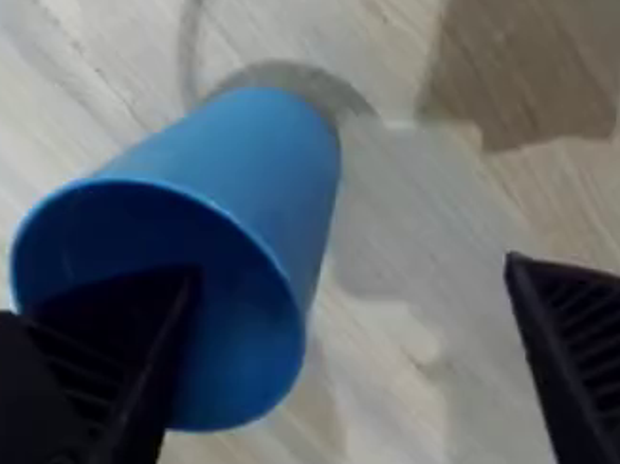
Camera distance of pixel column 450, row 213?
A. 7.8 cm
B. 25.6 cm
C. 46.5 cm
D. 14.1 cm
B.
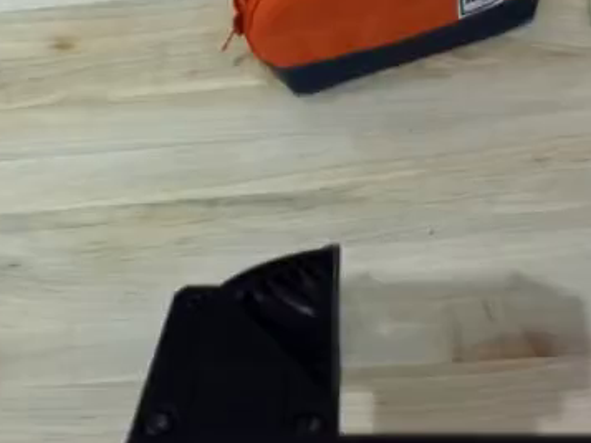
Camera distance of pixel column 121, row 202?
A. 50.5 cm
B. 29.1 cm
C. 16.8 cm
A.
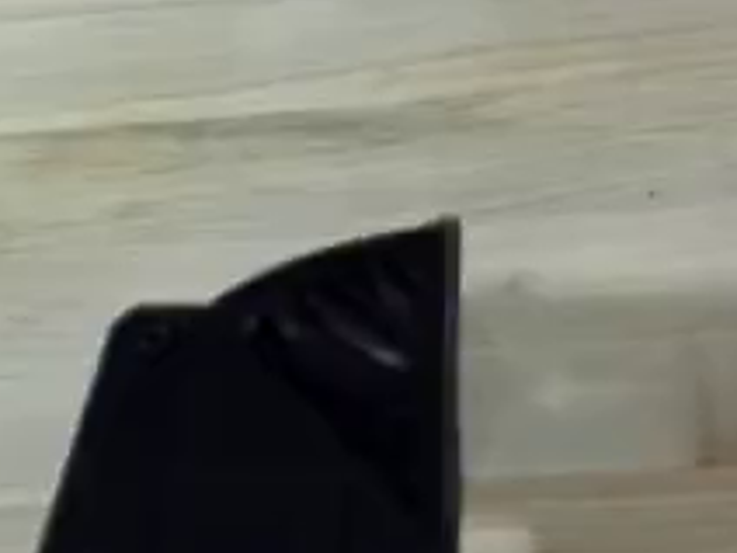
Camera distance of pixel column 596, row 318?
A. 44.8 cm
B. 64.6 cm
A.
